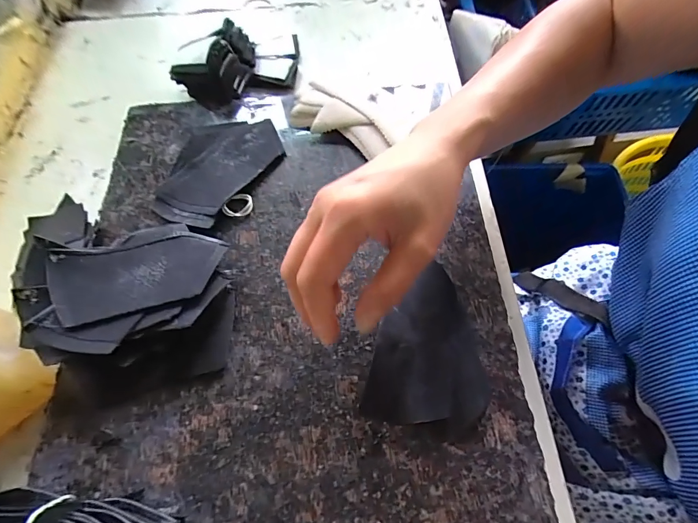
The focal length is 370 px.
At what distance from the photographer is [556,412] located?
0.329 meters

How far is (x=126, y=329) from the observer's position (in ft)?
0.884

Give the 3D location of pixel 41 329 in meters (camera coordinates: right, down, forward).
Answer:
(-0.221, 0.050, 0.269)

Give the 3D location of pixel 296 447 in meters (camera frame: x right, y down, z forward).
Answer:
(-0.037, 0.133, 0.257)

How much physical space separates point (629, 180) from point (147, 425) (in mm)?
1286

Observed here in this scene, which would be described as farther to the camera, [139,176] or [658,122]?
[658,122]

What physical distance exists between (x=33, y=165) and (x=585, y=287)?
0.626 metres

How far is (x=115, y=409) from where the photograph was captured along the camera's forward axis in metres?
0.275

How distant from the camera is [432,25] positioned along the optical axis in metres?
0.487

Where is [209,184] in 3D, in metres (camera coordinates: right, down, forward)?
(-0.133, -0.073, 0.356)

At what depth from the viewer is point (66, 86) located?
1.627 ft

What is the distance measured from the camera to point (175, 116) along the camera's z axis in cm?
41.2

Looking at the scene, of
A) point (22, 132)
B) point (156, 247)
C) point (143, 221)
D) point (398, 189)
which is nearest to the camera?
point (398, 189)

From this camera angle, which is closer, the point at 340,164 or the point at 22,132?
the point at 340,164

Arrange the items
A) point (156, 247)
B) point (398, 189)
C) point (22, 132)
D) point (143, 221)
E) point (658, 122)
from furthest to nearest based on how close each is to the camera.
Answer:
point (658, 122) → point (22, 132) → point (143, 221) → point (156, 247) → point (398, 189)

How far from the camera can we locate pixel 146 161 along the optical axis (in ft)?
1.263

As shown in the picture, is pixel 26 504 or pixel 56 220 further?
pixel 56 220

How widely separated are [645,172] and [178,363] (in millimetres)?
1267

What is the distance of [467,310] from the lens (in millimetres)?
296

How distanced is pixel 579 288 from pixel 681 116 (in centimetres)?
59.4

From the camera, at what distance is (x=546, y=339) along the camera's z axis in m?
0.361

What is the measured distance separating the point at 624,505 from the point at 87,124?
26.52 inches

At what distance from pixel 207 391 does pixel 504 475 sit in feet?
0.728
